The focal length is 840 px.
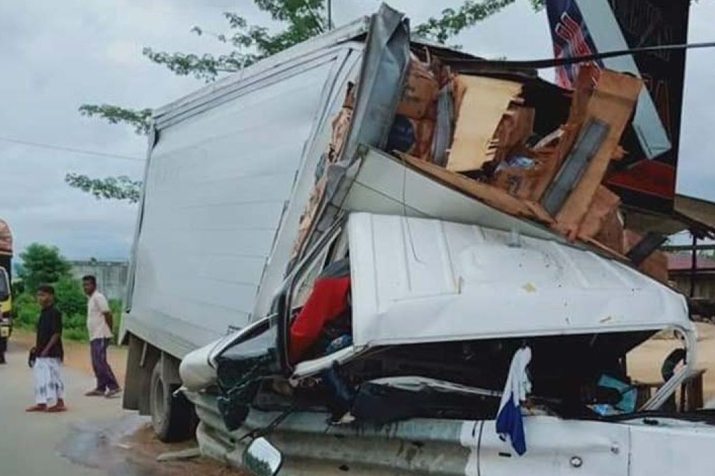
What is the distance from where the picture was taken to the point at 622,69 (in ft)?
25.0

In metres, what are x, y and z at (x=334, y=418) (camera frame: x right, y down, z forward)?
(-0.11, 0.85, 3.96)

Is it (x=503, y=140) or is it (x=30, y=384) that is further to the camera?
(x=30, y=384)

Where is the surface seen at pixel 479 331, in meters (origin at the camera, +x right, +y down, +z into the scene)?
(0.48, 0.37, 3.31)

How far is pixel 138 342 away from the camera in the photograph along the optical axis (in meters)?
9.62

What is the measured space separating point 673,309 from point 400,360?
1.25 m

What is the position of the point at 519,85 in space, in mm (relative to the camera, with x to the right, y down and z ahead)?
(917, -864, 4774)

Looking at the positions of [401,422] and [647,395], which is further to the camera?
[647,395]

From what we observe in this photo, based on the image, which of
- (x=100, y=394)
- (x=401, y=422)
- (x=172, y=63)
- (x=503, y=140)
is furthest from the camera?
(x=172, y=63)

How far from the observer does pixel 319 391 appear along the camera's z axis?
4274 millimetres

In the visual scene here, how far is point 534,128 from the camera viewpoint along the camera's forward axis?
524cm

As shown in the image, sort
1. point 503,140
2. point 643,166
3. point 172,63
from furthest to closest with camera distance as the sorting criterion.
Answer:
point 172,63 > point 643,166 > point 503,140

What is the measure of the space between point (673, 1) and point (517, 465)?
270 inches

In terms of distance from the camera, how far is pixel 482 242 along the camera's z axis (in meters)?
4.03

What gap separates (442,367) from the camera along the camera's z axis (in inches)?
162

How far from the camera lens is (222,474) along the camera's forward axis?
738 cm

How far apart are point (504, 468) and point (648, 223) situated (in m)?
5.61

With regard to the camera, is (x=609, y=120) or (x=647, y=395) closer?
(x=609, y=120)

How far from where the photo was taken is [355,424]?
388cm

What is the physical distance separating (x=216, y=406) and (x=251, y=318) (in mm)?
619

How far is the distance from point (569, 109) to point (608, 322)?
2094mm

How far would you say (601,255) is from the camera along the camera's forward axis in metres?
4.18

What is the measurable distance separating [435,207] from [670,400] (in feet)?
4.77
